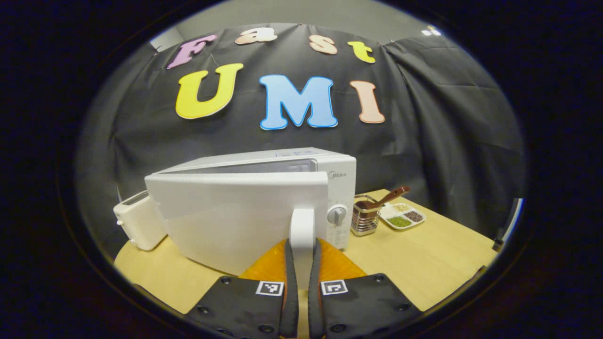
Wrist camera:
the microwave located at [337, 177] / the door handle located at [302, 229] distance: 160 millimetres.
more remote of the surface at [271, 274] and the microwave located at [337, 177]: The microwave located at [337, 177].
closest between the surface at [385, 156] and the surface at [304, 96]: The surface at [304, 96].
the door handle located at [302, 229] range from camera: 120 millimetres.
